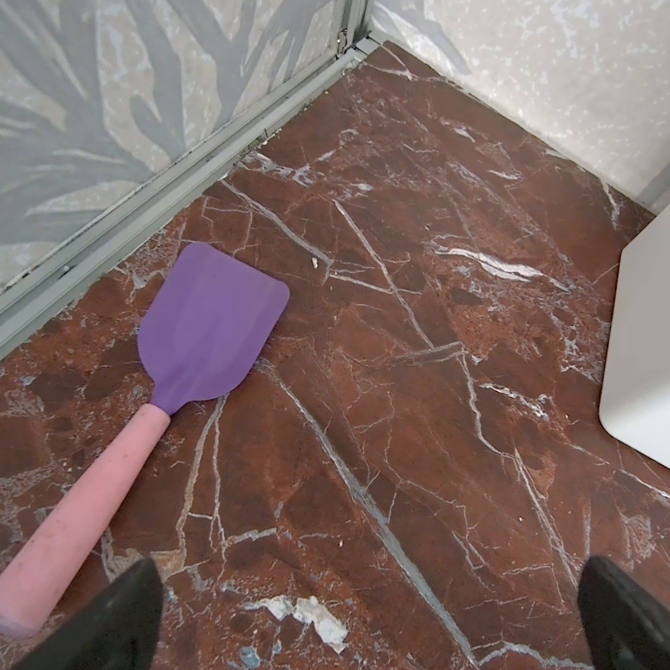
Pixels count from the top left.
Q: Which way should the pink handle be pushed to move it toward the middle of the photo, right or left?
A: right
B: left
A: A
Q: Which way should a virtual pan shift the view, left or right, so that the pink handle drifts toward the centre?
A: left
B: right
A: A
